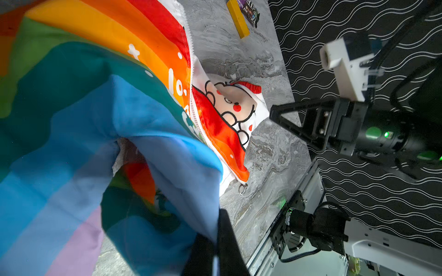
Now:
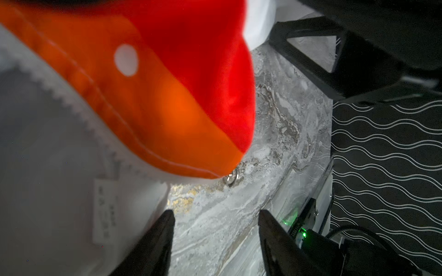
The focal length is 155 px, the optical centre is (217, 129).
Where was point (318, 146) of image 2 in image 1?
[294, 154]
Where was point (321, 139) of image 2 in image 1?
[295, 149]
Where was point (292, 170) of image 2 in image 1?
[272, 172]
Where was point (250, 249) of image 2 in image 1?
[251, 217]
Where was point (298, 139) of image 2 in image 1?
[272, 153]
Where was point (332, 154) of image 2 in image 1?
[314, 157]
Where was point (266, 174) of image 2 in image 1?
[252, 176]
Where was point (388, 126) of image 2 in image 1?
hidden
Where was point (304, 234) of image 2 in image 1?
[290, 212]
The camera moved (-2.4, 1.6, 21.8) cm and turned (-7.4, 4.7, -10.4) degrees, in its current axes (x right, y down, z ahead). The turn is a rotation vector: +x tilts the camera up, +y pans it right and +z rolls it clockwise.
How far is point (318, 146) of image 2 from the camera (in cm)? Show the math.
Same point in image 1: (294, 154)
Lens distortion: small
With the camera's turn undone = (294, 154) rotated by (7.4, -4.7, 10.4) degrees = (274, 145)
Disparity in x = 274 - 318 = -44 px
Pixels from centre = 274 - 217 = 57 px
Depth = (focal length * move right - pixels from centre * move ahead) / disparity = (155 * (-2.4) - 57 * 21.8) / (-44) = (-372 - 1242.6) / (-44) = -1614.6 / (-44) = 36.7 cm
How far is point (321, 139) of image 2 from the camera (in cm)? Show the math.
Same point in image 1: (295, 149)
Lens distortion: small
With the camera's turn undone = (295, 149) rotated by (7.4, -4.7, 10.4) degrees = (276, 141)
Disparity in x = 276 - 321 = -45 px
Pixels from centre = 276 - 217 = 59 px
Depth = (focal length * move right - pixels from centre * move ahead) / disparity = (155 * (-2.4) - 59 * 21.8) / (-45) = (-372 - 1286.2) / (-45) = -1658.2 / (-45) = 36.8 cm
